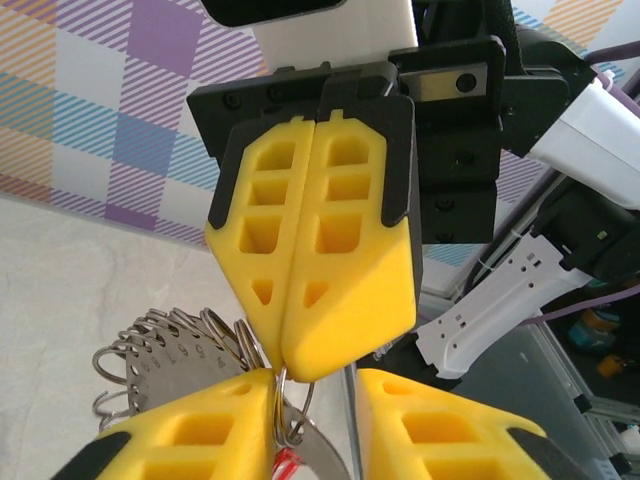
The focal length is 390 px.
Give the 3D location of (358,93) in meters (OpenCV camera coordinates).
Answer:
(0.012, -0.041, 0.108)

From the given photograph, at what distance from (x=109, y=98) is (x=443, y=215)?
23.53 inches

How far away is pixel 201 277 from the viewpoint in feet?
2.075

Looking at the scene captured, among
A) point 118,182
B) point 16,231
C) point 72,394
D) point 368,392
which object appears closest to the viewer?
point 368,392

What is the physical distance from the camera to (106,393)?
17.01 inches

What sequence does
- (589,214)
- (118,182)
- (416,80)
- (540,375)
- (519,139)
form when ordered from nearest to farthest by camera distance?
(416,80), (519,139), (589,214), (118,182), (540,375)

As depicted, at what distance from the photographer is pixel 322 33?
0.120m

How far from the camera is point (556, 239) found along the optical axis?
40.5 centimetres

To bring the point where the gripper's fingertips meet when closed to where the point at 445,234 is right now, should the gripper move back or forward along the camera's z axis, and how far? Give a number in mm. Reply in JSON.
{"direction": "forward", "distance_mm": 55}

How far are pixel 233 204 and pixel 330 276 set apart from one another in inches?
1.33

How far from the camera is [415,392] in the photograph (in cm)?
7.6

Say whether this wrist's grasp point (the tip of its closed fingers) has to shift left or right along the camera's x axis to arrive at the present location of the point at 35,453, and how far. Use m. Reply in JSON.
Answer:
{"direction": "left", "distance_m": 0.270}

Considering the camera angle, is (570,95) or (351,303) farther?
(570,95)

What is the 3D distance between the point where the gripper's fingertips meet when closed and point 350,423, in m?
0.498

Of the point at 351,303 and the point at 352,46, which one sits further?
the point at 352,46

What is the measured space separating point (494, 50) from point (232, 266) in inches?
3.87

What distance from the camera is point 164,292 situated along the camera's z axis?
0.581m

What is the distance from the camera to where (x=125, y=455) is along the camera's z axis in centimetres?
5.8

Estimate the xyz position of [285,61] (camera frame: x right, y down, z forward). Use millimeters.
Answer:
(-10, -60, 129)

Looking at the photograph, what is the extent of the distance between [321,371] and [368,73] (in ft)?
0.267

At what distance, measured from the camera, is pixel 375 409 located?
0.070 meters

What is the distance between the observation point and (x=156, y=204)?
69.9 centimetres

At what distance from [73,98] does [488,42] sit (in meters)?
0.635

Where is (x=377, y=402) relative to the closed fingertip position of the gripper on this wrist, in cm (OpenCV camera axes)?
(1.1, -0.5, -2.0)

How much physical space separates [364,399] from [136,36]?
1.989ft

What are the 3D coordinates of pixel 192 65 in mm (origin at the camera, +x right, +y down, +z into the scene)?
(-175, -253, 560)

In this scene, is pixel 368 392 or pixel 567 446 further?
pixel 567 446
